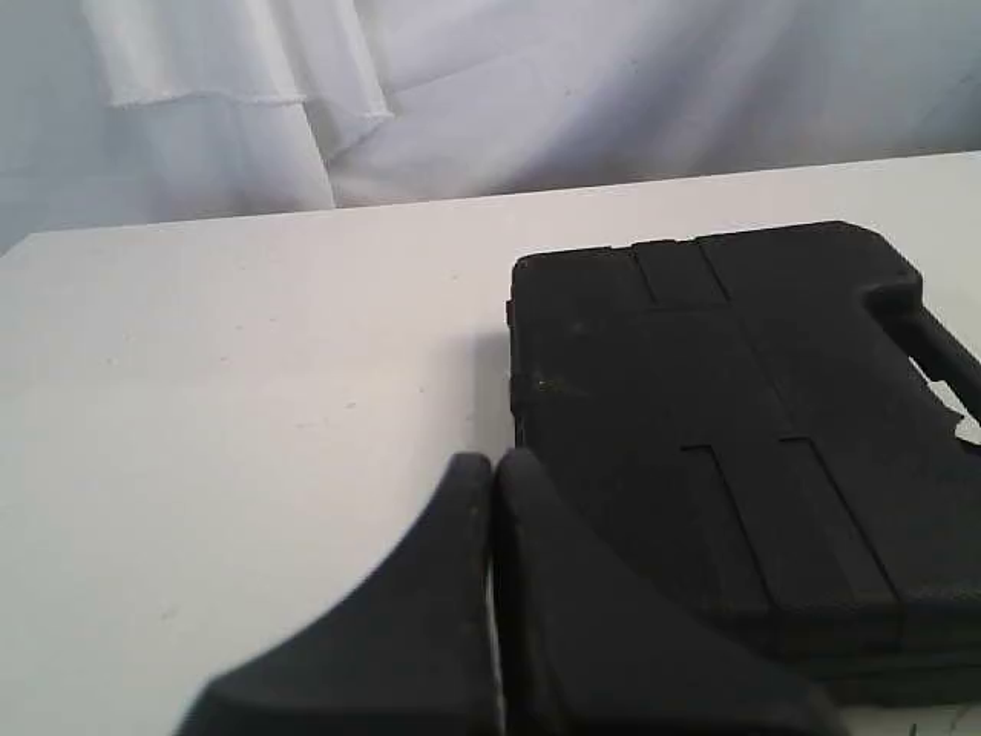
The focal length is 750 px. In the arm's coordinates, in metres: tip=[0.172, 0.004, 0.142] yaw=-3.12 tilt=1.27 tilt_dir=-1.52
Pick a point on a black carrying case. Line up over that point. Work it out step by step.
Black carrying case: pixel (724, 402)
Going straight down, the gripper lands: below the image
Error right in the image ≈ 0.084 m
Error up in the image ≈ 0.160 m
Image right, in the arm's axes = (cos(yaw), sin(yaw)) = (cos(-3.12), sin(-3.12)) = (-1.000, -0.022)
Image up, in the arm's axes = (-sin(yaw), cos(yaw)) = (0.022, -1.000)
Move = error right × image right + error up × image up = 0.084 × (-1.000, -0.022) + 0.160 × (0.022, -1.000) = (-0.080, -0.162) m
Target = tip + move = (0.172, 0.004) + (-0.080, -0.162) = (0.092, -0.158) m
Distance to move = √((-0.080)² + (-0.162)²) = 0.181 m
Lined up before moving (within 0.02 m)? 0.181 ≥ 0.02, so no
